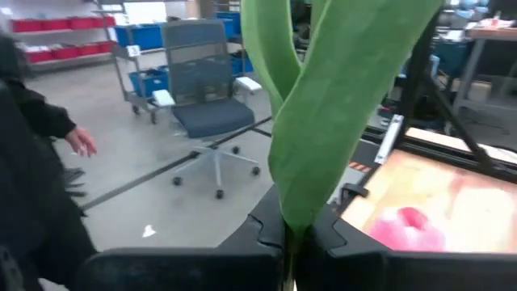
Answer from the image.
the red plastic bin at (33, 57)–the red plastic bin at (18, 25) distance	42.3 cm.
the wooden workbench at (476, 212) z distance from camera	55.6 cm.
